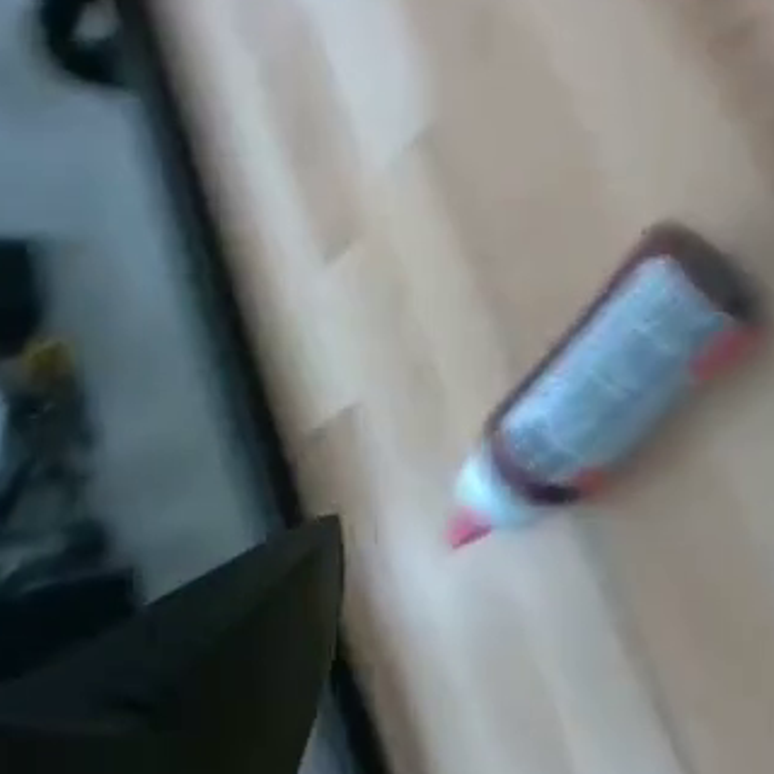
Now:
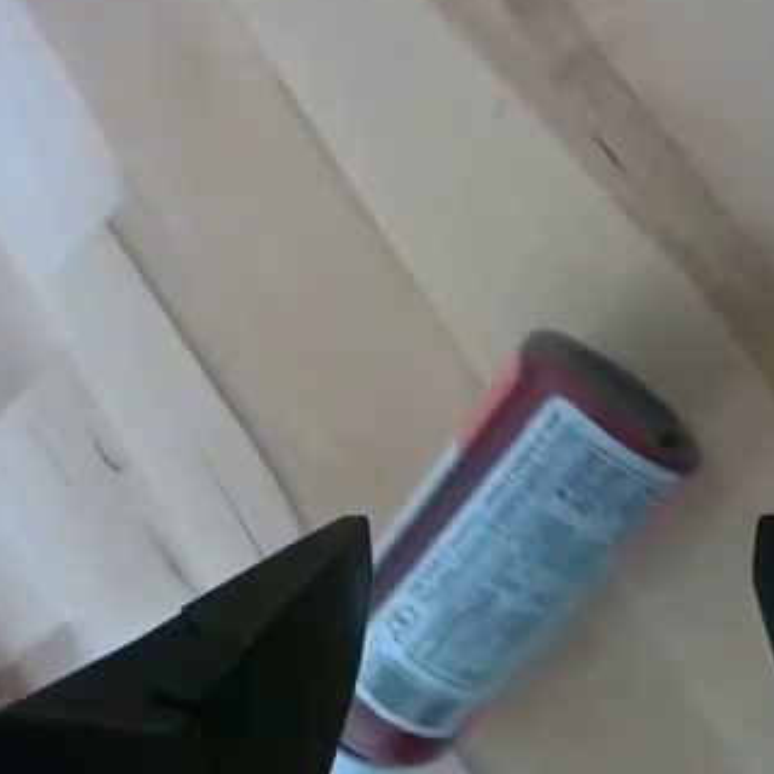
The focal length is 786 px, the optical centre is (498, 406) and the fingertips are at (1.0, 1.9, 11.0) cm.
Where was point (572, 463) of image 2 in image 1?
[660, 303]
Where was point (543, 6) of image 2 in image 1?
[715, 1]
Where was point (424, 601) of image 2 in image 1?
[559, 385]
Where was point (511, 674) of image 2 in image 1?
[610, 449]
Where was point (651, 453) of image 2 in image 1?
[723, 305]
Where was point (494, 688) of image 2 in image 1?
[598, 455]
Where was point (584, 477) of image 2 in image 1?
[667, 313]
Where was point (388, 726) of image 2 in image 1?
[528, 476]
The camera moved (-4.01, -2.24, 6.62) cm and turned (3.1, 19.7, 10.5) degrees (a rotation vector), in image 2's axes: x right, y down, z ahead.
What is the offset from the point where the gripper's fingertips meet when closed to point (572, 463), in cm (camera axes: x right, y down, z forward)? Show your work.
Same point in image 1: (660, 303)
Lens distortion: small
With the camera's turn undone = (660, 303) rotated by (-3.1, -19.7, -10.5) degrees = (371, 344)
Shift in x = 371 - 572 = -201 px
Pixels from centre = 371 - 498 = -127 px
Depth = (focal length * move right - pixels from centre * move ahead) / shift = (786 * (-4.01) - (-127) * 6.62) / (-201) = (-3151.86 - (-840.74)) / (-201) = -2311.12 / (-201) = 11.5 cm
Right of the camera = (x - centre x) * depth / focal length = (572 - 498) * 11.5 / 786 = 1.1 cm
Down from the camera = (y - centre y) * depth / focal length = (463 - 406) * 11.5 / 786 = 0.8 cm
Offset = (right, down, depth) - fingertips = (1.1, 0.8, 11.5) - (1.0, 1.9, 11.0) = (0.1, -1.1, 0.5) cm
Between the fingers? maybe
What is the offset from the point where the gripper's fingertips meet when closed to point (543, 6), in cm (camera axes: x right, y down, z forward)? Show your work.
Same point in image 1: (715, 1)
Lens distortion: small
With the camera's turn undone = (715, 1) rotated by (-3.1, -19.7, -10.5) degrees = (369, 53)
Shift in x = 369 - 543 = -174 px
Pixels from centre = 369 - 498 = -129 px
Depth = (focal length * move right - pixels from centre * move ahead) / shift = (786 * (-4.01) - (-129) * 6.62) / (-174) = (-3151.86 - (-853.98)) / (-174) = -2297.88 / (-174) = 13.2 cm
Right of the camera = (x - centre x) * depth / focal length = (543 - 498) * 13.2 / 786 = 0.8 cm
Down from the camera = (y - centre y) * depth / focal length = (6 - 406) * 13.2 / 786 = -6.7 cm
Offset = (right, down, depth) - fingertips = (0.8, -6.7, 13.2) - (1.0, 1.9, 11.0) = (-0.2, -8.6, 2.2) cm
Between the fingers? no
